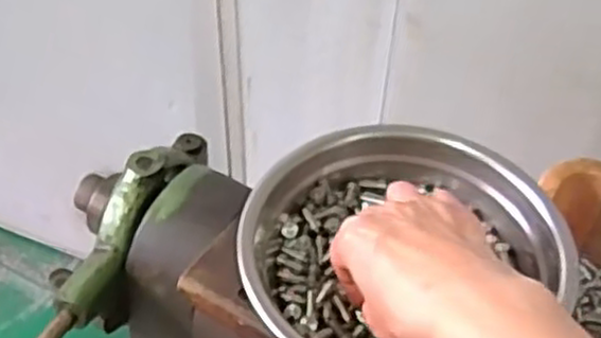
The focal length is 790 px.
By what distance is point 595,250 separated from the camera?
79.2cm

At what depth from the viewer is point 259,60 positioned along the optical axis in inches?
41.11

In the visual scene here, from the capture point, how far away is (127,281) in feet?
1.775

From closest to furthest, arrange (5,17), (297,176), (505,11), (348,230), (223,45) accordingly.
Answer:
(348,230), (297,176), (505,11), (223,45), (5,17)

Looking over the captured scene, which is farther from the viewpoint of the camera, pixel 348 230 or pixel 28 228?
pixel 28 228

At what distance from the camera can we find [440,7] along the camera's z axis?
2.759 ft

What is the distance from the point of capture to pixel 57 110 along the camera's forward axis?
167.7cm

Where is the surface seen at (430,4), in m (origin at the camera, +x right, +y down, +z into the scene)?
(0.136, -0.171, 0.842)

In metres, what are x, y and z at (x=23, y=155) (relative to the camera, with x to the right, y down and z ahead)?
(-0.613, -0.031, 1.728)

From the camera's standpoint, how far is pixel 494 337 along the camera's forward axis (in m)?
0.309

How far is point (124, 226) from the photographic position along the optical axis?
0.526m

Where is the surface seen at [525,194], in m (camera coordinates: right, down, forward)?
(0.122, 0.014, 0.438)

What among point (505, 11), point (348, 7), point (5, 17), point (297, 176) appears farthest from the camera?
point (5, 17)

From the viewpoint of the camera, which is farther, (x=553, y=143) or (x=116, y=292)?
(x=553, y=143)

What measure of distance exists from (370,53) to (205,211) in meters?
0.467

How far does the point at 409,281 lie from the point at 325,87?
2.243 ft

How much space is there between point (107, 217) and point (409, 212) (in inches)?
9.34

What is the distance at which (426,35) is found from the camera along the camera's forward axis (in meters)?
0.864

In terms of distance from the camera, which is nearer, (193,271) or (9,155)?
(193,271)

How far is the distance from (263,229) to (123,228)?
0.433 feet

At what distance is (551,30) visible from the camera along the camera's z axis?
0.828 m

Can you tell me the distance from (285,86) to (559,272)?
679mm

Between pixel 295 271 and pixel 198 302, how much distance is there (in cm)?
6.5
